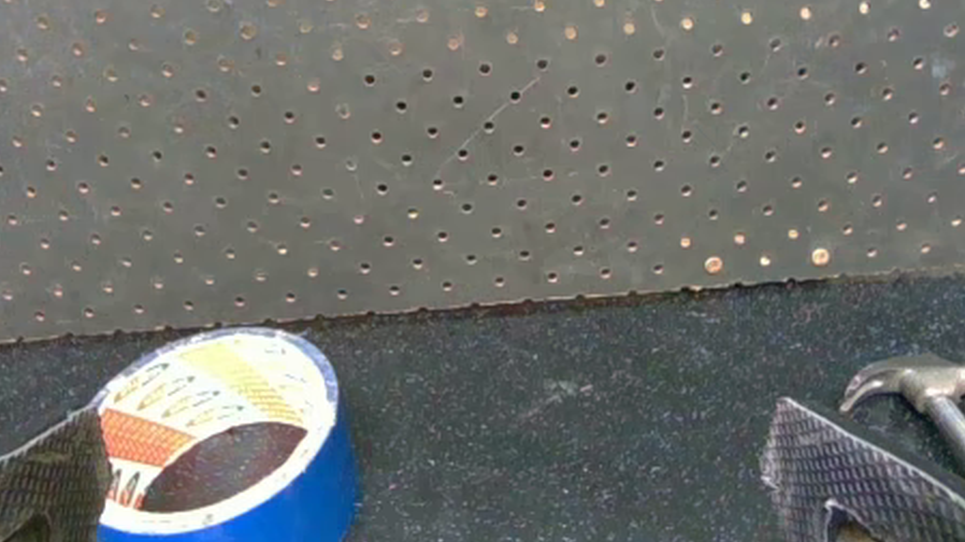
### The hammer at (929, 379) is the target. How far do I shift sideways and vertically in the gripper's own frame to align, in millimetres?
right: 187 millimetres / down: 116 millimetres

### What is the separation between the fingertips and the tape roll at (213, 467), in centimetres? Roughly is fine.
22 centimetres

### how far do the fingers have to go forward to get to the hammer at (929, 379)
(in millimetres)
134 millimetres

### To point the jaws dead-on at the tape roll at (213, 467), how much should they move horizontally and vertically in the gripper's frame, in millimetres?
left: 92 millimetres / down: 157 millimetres

